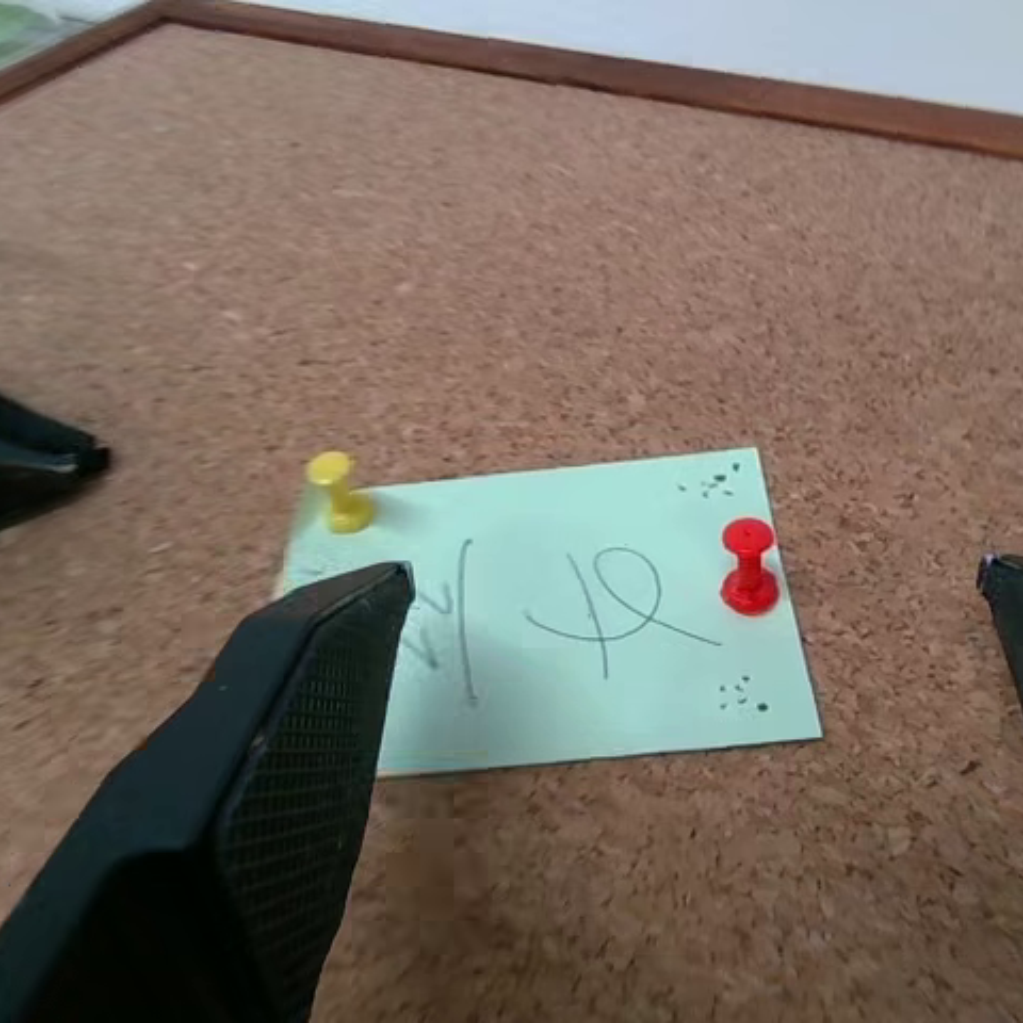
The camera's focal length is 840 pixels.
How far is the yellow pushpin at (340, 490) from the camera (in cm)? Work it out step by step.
Real span ~ 1.3 cm
Edge pixels: (324, 452), (357, 528)
Span in pixels = sqrt((357 - 324)**2 + (528 - 452)**2) = 83 px
Distance from the camera = focal length * real span / span in pixels = 840 * 1.3 / 83 = 13.2 cm
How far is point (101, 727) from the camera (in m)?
0.112
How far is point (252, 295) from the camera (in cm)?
17.6
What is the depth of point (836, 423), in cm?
13.9
